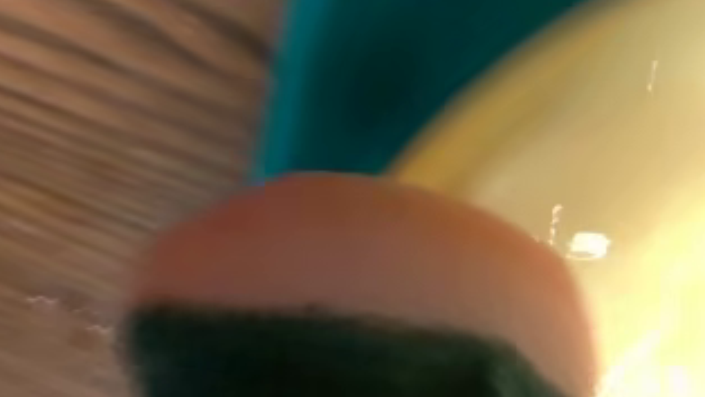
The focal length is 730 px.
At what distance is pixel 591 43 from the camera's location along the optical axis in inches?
4.21

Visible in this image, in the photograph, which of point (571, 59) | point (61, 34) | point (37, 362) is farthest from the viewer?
point (37, 362)

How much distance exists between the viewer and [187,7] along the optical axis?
0.122 metres

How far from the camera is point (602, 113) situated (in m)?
0.110

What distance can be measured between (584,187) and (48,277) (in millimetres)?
108

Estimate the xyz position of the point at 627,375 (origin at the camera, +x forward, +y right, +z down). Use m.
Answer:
(0.120, 0.045, 0.029)

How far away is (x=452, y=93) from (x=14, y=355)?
11.7cm

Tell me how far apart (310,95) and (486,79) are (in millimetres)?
28

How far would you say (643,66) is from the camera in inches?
4.17

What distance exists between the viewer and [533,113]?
112mm

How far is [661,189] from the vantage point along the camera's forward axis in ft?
0.363

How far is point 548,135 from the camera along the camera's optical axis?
113 mm

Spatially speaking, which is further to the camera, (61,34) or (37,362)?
(37,362)

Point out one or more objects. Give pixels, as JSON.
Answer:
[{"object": "sponge", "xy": [358, 268]}]

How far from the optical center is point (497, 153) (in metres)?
0.115

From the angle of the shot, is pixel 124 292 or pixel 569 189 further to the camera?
pixel 124 292

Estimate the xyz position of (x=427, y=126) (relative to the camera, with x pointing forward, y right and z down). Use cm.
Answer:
(11.7, 1.2, -1.1)
